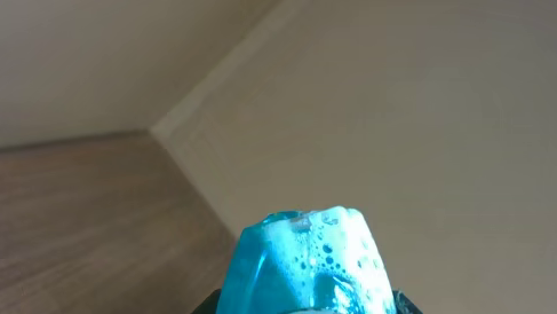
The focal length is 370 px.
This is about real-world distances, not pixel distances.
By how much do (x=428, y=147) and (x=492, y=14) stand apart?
0.675 feet

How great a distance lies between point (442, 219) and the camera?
1.833ft

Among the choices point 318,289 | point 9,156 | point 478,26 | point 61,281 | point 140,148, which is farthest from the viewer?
point 140,148

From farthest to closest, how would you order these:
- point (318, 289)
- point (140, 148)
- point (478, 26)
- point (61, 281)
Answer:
point (140, 148)
point (478, 26)
point (61, 281)
point (318, 289)

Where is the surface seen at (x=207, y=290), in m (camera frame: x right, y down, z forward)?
(-0.097, 0.184, 0.514)

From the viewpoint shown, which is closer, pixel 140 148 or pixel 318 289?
pixel 318 289

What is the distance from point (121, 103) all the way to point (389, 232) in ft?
1.436

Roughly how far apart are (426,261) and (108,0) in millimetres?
544

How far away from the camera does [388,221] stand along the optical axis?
0.579m

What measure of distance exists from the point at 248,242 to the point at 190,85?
21.68 inches

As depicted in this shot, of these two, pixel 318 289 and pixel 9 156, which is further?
pixel 9 156

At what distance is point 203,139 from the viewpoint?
2.088 ft

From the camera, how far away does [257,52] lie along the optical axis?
1.936 ft

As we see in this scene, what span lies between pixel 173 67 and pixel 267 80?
0.143m

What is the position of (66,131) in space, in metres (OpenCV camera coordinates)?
(-0.261, -0.031, 0.484)

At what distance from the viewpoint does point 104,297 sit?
0.393m

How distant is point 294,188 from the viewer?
61.0 cm

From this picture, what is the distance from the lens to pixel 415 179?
561 millimetres

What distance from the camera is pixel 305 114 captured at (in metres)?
0.588

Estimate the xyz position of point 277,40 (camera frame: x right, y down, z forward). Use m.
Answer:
(0.000, -0.178, 0.580)

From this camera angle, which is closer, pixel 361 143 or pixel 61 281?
pixel 61 281

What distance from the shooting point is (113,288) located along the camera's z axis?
409 millimetres

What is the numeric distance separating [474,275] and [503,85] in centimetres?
29.8
